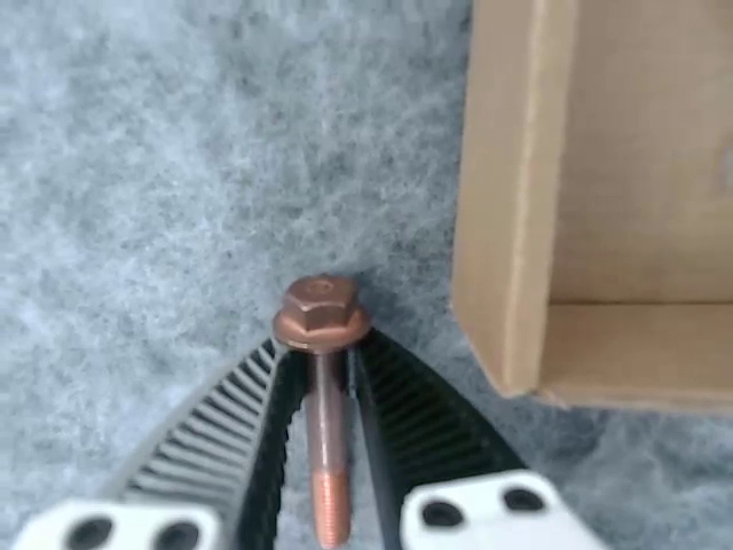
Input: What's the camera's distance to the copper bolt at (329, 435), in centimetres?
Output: 11.5
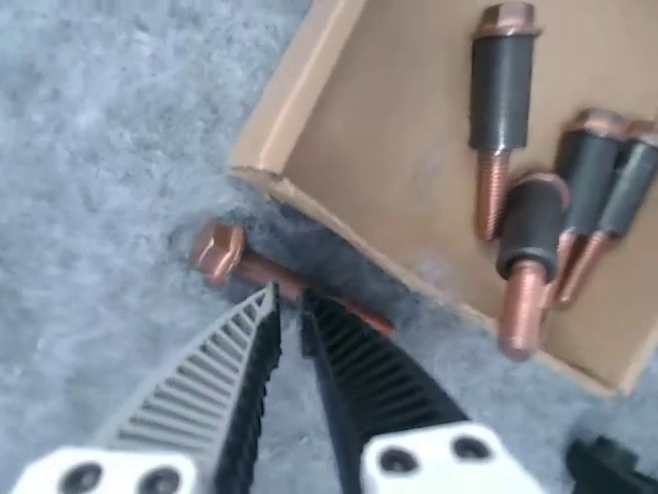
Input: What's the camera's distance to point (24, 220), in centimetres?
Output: 11.3
